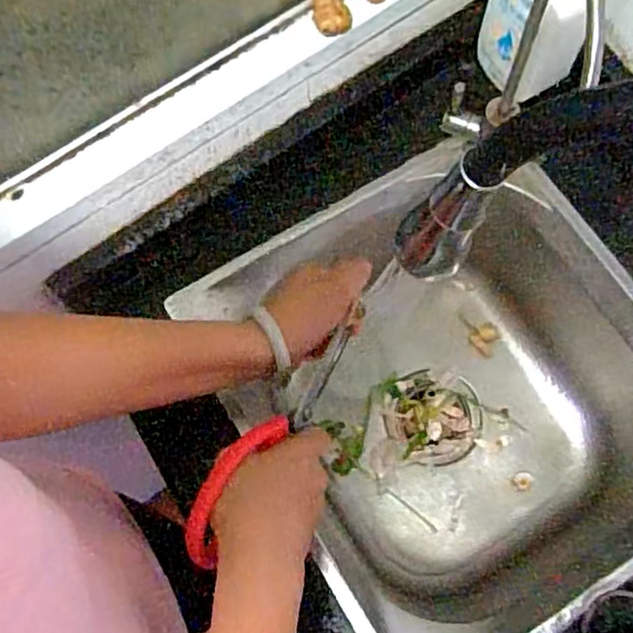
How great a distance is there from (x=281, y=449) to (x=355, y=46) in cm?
35.6

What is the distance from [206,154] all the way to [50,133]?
0.121m

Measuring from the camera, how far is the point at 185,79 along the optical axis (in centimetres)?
52.1

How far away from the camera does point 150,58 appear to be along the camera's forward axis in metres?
0.487

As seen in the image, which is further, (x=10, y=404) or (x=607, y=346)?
(x=607, y=346)

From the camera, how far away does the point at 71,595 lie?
26.1 centimetres

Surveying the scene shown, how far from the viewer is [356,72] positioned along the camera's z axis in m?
0.585

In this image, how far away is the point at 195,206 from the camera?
562 mm

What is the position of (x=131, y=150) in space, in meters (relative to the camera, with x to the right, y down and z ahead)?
(-0.150, -0.134, 0.528)

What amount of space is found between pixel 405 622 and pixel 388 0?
0.514 m

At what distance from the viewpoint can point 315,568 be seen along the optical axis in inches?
19.19

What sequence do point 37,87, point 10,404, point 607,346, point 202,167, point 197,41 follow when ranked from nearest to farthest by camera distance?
point 10,404 < point 37,87 < point 197,41 < point 202,167 < point 607,346

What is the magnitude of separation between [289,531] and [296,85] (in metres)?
0.364

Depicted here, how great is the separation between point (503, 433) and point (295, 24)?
0.464m

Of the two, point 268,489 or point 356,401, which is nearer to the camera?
point 268,489

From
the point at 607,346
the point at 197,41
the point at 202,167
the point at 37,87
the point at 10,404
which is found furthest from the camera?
the point at 607,346

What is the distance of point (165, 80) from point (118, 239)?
133 millimetres

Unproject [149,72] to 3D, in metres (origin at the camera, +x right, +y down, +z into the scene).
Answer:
(-0.126, -0.184, 0.494)

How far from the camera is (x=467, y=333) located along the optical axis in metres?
0.729

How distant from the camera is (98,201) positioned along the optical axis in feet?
1.668

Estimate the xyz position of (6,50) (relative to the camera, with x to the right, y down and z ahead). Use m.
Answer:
(-0.194, -0.165, 0.414)

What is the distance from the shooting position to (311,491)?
0.413 metres
